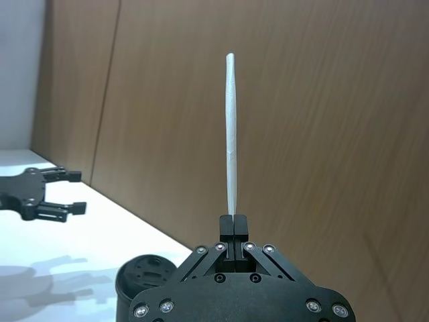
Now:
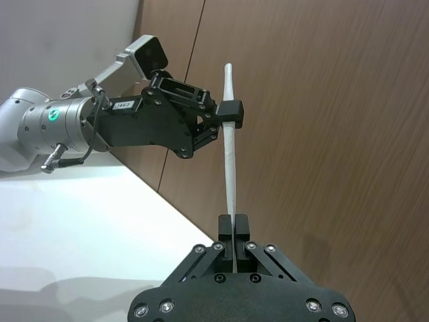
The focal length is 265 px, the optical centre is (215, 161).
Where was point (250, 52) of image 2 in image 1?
[173, 41]
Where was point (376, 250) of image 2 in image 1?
[290, 212]
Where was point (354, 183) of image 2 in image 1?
[271, 157]
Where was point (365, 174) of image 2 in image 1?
[278, 148]
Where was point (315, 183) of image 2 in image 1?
[239, 160]
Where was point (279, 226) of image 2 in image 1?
[211, 203]
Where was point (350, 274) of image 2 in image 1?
[272, 235]
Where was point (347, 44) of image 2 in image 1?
[257, 35]
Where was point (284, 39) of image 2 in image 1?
[204, 29]
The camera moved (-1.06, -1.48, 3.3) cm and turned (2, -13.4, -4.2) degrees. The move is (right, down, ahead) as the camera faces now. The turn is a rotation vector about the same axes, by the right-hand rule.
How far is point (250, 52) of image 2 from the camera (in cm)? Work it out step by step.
Same point in image 1: (173, 41)
Lens distortion: small
Corrected for the turn = (173, 41) rotated by (-2, 13.4, 4.2) degrees = (244, 52)
Shift in x = 244 - 250 = -6 px, too small to triangulate
Depth ≈ 57.2 cm
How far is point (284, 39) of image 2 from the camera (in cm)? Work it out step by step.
Same point in image 1: (204, 29)
Lens distortion: small
Corrected for the turn = (204, 29) rotated by (-2, 13.4, 4.2) degrees = (276, 39)
Shift in x = 276 - 284 = -8 px, too small to triangulate
Depth ≈ 51.4 cm
